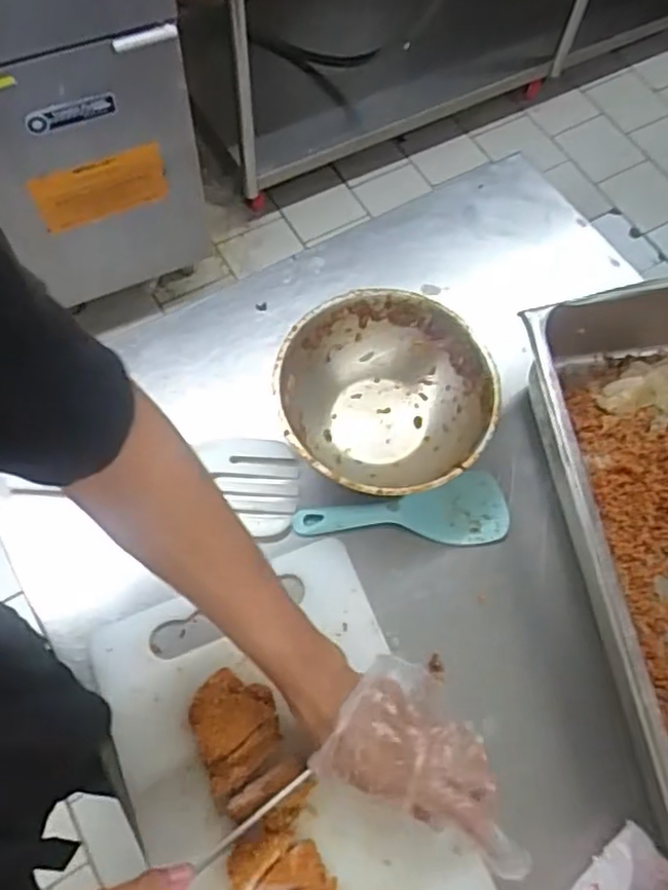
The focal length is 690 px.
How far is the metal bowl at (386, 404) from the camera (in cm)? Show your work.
Opposite edges: (272, 388), (501, 388)
Real span ≈ 21.1 cm
Apparent span = 501 − 272 = 229 px
Depth = focal length × real span ÷ apparent span = 690 × 21.1 ÷ 229 = 63.6 cm
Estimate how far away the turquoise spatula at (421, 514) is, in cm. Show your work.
Opposite edges: (295, 533), (499, 486)
Real span ≈ 19.0 cm
Apparent span = √((499 − 295)² + (533 − 486)²) = 209 px
Depth = focal length × real span ÷ apparent span = 690 × 19.0 ÷ 209 = 62.7 cm
